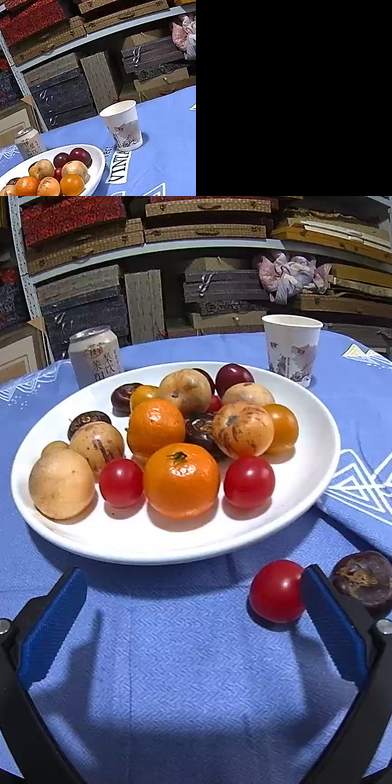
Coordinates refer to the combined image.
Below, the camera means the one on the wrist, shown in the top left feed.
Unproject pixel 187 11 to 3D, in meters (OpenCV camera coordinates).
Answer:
(0.543, -0.566, 1.269)

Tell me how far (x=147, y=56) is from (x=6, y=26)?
90.7 cm

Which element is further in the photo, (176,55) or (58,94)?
(58,94)

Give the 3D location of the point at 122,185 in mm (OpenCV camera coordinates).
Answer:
(39, 131, 324)

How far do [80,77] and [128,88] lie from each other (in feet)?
1.070

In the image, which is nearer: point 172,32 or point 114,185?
point 114,185

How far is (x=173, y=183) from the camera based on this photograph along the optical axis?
0.919 feet

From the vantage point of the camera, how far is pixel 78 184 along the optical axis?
31.5 centimetres

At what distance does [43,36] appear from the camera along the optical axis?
142.2cm

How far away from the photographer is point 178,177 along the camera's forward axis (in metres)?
0.292

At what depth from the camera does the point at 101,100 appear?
5.013 ft

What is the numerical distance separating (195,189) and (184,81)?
1198 mm

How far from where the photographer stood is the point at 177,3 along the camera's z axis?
4.162 ft

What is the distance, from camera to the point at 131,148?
429mm

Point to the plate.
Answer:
(90,182)

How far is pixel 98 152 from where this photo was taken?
0.391 metres

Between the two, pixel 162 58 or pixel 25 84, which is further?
pixel 25 84

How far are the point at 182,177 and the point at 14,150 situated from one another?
573 millimetres
